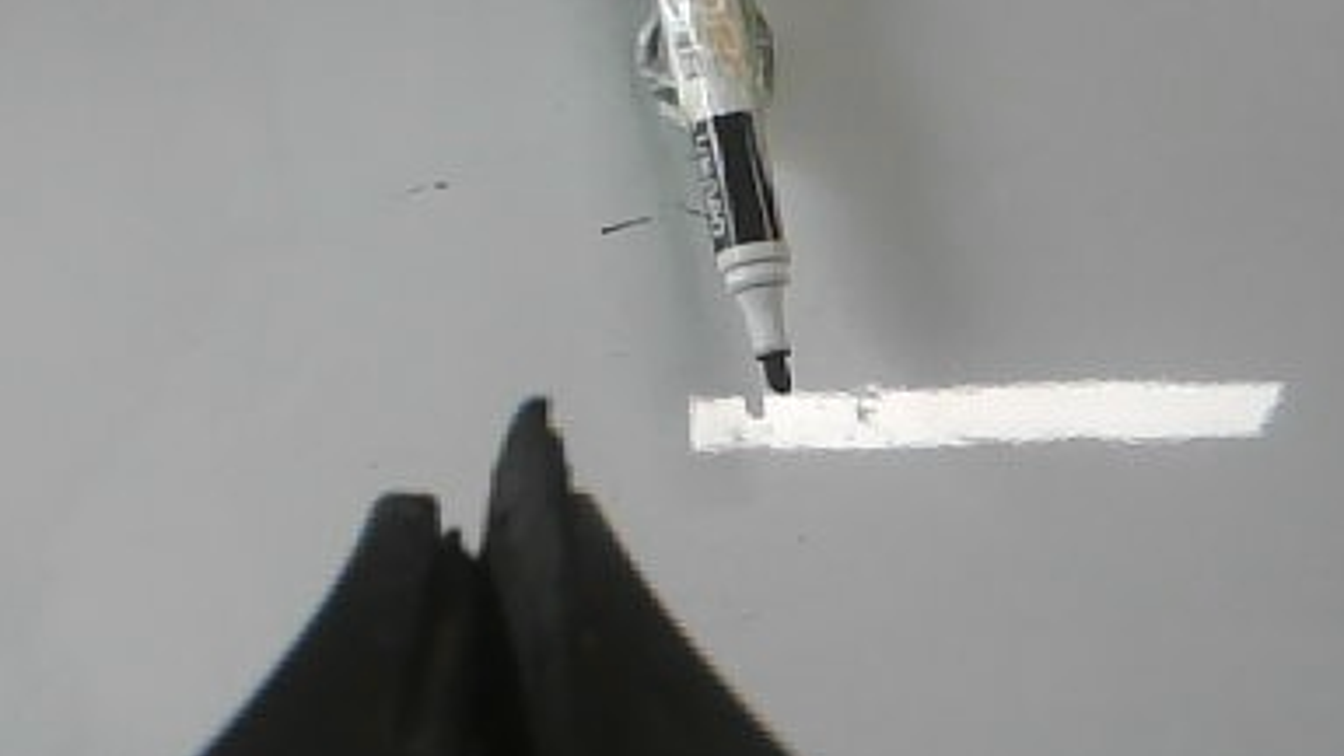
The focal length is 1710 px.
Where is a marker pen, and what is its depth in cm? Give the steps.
Location: (705, 47)
Edges: (651, 90), (770, 80)
Size in pixels = √((770 − 651)² + (90 − 80)²) = 119 px
Actual size ≈ 2.7 cm
Depth = focal length × actual size ÷ size in pixels = 1710 × 2.7 ÷ 119 = 38.8 cm
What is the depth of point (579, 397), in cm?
37.2
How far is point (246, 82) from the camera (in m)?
0.39
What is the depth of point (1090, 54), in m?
0.38
